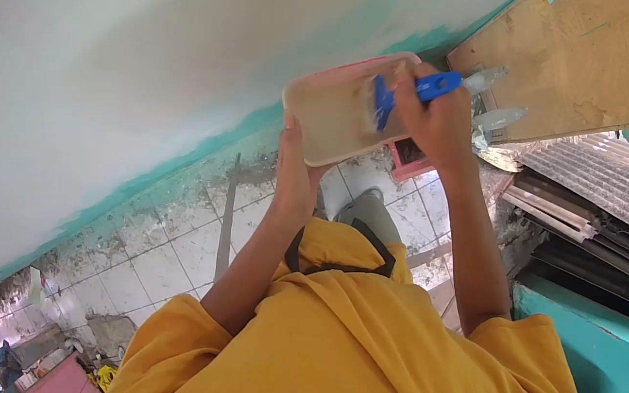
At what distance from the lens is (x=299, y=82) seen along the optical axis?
1.107ft

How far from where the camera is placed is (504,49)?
33.72 inches

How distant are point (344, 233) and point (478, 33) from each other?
1.038 metres

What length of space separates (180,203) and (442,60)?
4.938 ft

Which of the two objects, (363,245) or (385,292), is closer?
(385,292)

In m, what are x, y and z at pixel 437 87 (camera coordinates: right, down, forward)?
(0.116, -0.102, 0.253)

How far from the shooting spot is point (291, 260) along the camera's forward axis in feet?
1.449

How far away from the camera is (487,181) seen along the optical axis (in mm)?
1378

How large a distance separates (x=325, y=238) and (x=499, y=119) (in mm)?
645

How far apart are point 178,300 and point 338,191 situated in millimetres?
1056

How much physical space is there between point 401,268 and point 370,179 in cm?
89.6

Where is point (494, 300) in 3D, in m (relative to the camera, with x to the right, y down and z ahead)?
(0.238, 0.146, 0.332)

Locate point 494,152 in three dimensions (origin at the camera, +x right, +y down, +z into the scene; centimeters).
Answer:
(94.3, -21.2, 135.6)

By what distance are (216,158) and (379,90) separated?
1.102m

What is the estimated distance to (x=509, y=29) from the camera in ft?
2.545

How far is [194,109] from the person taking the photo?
0.643 m

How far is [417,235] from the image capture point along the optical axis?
4.487ft

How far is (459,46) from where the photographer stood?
1.155 metres

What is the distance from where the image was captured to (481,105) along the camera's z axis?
2.982 ft
